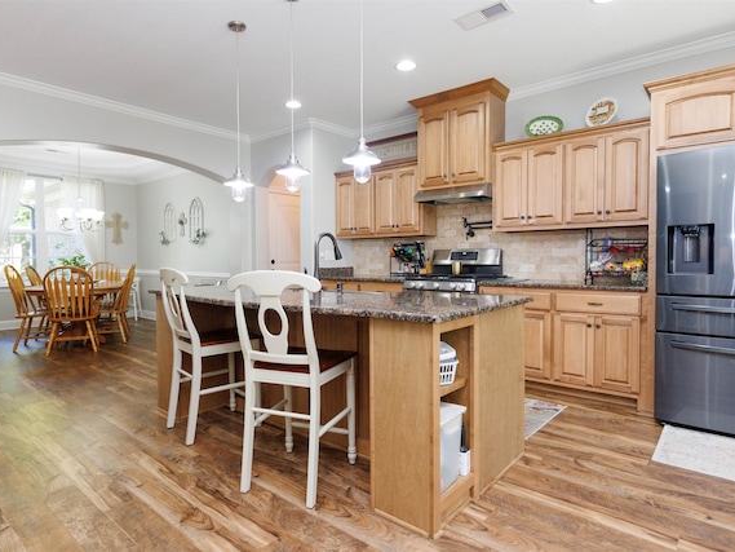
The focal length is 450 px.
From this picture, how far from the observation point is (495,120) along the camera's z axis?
4127mm

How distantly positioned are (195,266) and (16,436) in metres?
4.70

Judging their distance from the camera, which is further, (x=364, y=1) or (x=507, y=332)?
(x=364, y=1)

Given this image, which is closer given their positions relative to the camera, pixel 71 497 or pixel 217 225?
pixel 71 497

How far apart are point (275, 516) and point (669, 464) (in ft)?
6.62

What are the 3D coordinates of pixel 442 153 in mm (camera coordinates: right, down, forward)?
(702, -1159, 4313)

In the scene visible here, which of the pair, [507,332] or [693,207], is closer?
[507,332]

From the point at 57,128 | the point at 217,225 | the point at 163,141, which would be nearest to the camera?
the point at 57,128

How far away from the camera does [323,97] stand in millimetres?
4294

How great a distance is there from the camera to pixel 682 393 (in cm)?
290

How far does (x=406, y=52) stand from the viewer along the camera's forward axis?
11.2ft

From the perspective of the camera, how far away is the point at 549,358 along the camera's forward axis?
3.54m

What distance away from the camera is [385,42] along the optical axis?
3.23 metres

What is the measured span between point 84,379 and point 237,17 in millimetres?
3270

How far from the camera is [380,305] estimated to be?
200 centimetres

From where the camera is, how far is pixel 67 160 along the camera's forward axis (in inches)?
271

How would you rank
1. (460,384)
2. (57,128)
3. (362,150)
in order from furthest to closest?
(57,128)
(362,150)
(460,384)

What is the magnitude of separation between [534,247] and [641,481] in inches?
91.5

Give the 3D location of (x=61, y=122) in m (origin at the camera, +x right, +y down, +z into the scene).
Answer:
(-2.80, -1.40, 4.06)

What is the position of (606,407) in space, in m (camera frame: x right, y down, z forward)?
(1.72, 0.95, 3.33)

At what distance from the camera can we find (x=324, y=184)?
5.13 meters

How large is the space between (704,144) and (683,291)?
92 centimetres

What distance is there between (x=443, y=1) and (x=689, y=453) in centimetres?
294
